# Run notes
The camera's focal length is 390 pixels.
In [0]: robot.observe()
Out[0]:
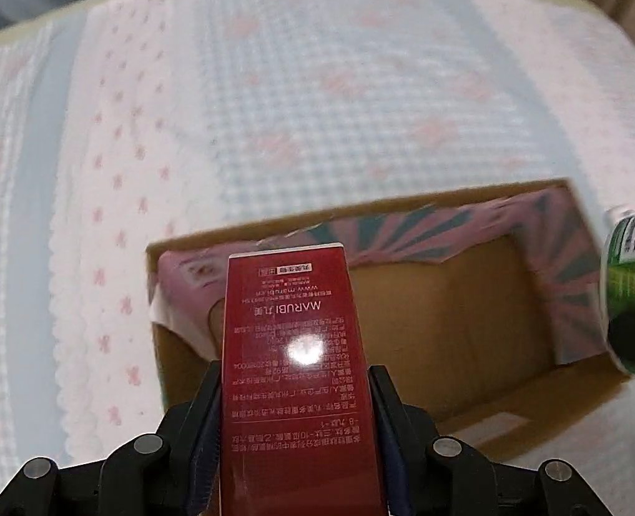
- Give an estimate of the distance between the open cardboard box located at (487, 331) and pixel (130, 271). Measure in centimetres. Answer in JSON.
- {"value_cm": 29.7}
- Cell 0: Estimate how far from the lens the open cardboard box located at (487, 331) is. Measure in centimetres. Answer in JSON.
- {"value_cm": 29.1}
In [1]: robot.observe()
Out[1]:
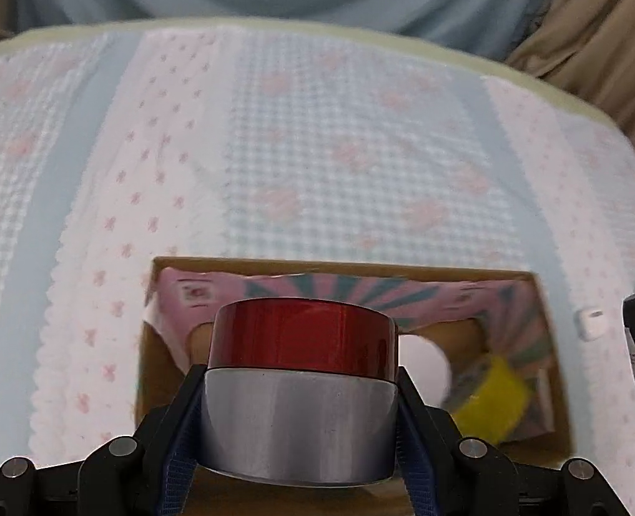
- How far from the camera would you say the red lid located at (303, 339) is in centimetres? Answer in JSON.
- {"value_cm": 8.1}
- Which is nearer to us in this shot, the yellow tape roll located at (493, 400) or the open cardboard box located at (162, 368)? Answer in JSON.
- {"value": "open cardboard box"}
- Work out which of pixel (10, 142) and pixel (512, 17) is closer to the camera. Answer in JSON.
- {"value": "pixel (10, 142)"}
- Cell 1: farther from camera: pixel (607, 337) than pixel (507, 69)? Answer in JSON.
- {"value": false}
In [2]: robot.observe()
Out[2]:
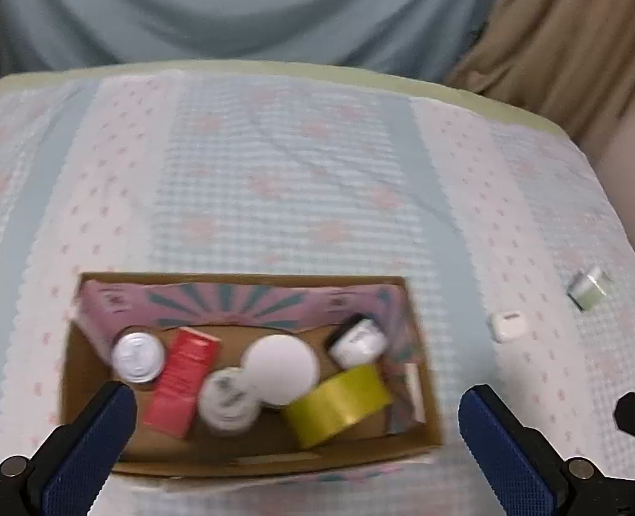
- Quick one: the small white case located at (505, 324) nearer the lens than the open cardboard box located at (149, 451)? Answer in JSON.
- {"value": false}
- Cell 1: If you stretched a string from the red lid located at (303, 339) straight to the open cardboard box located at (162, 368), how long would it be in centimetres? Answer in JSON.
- {"value_cm": 15.6}
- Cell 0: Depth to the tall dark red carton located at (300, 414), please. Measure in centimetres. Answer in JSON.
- {"value_cm": 8.0}
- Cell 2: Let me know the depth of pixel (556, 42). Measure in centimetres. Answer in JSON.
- {"value_cm": 62.5}
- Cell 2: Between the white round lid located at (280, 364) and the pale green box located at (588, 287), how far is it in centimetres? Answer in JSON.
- {"value_cm": 46.3}
